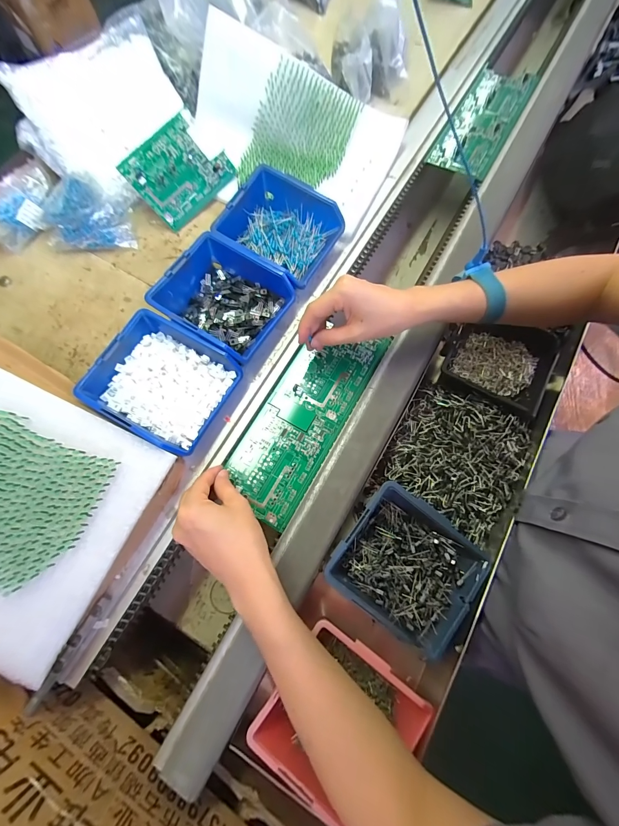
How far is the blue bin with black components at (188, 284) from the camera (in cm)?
37.8
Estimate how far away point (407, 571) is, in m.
0.309
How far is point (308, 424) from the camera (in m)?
0.374
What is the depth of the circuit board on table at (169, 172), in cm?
44.0
